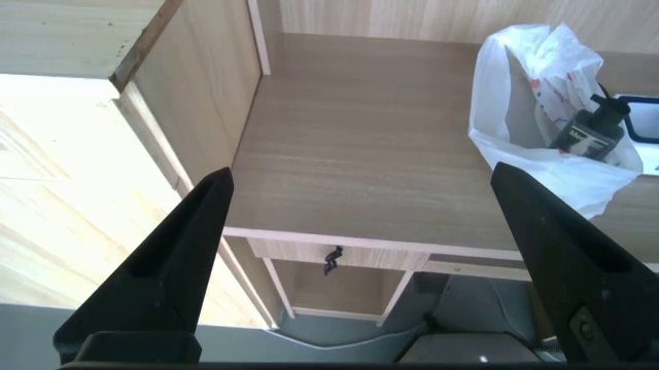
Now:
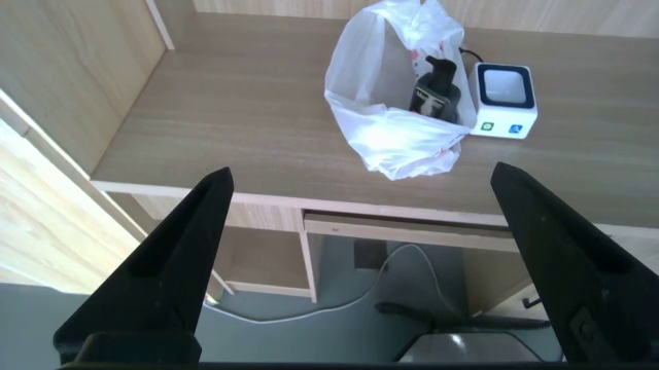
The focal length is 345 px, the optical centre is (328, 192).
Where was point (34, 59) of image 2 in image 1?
[187, 103]
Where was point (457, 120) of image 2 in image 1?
[612, 161]
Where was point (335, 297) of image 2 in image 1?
[399, 322]
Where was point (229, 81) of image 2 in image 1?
[337, 110]
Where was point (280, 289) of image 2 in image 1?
[346, 315]
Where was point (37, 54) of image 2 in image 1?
[190, 98]
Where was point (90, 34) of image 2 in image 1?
[220, 68]
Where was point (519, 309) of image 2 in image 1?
hidden
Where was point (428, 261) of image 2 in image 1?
[491, 282]
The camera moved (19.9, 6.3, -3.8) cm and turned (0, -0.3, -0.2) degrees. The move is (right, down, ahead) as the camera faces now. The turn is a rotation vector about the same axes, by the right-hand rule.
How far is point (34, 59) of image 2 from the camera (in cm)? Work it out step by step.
Match in image 1: (187, 103)
Lens distortion: small
Corrected for the turn = (187, 103) rotated by (0, 0.3, 0.2) degrees = (189, 103)
Shift in x = 189 − 34 = 155 px
Pixels from centre = 189 − 328 = -139 px
Depth = (focal length × move right − pixels from centre × move ahead) / shift = (345 × 19.9 − (-139) × (-3.8)) / 155 = (6865.5 − 528.2) / 155 = 6337.3 / 155 = 40.9 cm
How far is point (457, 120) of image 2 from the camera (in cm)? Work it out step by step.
Match in image 1: (612, 161)
Lens distortion: small
Corrected for the turn = (612, 161) rotated by (0, 0.3, 0.2) degrees = (615, 162)
Shift in x = 615 − 457 = 158 px
Pixels from centre = 615 − 328 = 287 px
Depth = (focal length × move right − pixels from centre × move ahead) / shift = (345 × 19.9 − 287 × (-3.8)) / 158 = (6865.5 − (-1090.6)) / 158 = 7956.1 / 158 = 50.4 cm
